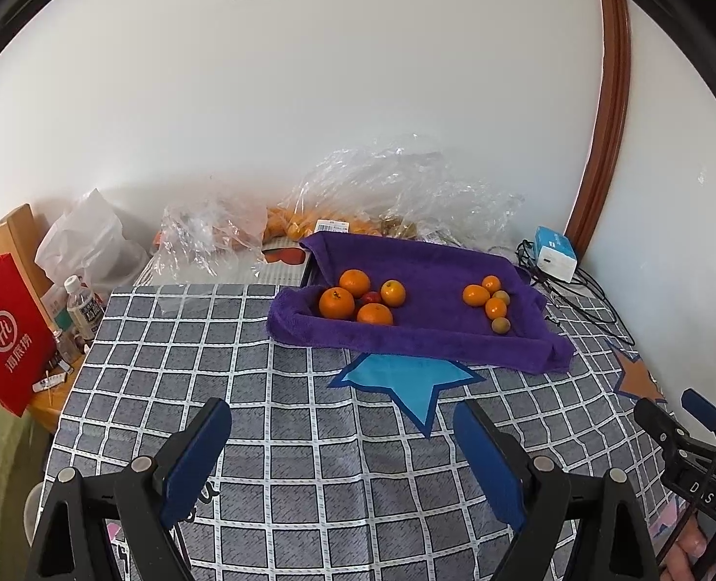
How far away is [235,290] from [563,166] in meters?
0.758

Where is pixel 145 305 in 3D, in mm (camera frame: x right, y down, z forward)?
(-284, 13, 329)

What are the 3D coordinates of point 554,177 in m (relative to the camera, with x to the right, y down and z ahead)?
(0.476, -0.286, 0.577)

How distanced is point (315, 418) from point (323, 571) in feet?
0.464

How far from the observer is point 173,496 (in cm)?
5.3

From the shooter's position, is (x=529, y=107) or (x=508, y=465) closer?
(x=508, y=465)

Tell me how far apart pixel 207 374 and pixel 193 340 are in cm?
5.6

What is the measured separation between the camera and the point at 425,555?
0.159 metres

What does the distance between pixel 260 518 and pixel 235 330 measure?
216 millimetres

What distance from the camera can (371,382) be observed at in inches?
11.71

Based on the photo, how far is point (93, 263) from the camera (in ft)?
1.292

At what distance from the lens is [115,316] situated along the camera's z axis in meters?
0.306

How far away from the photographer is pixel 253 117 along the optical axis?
463 mm

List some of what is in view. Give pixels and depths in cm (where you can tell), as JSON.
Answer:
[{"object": "purple towel-lined tray", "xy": [424, 341], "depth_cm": 31.7}, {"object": "water bottle", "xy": [82, 307]}, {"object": "red bag", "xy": [1, 327]}, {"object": "small red fruit", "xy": [372, 298], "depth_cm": 37.5}]

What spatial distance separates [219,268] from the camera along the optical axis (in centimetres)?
39.0

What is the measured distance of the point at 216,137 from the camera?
47.2 centimetres

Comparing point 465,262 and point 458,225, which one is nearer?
point 465,262

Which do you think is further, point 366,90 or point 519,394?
point 366,90
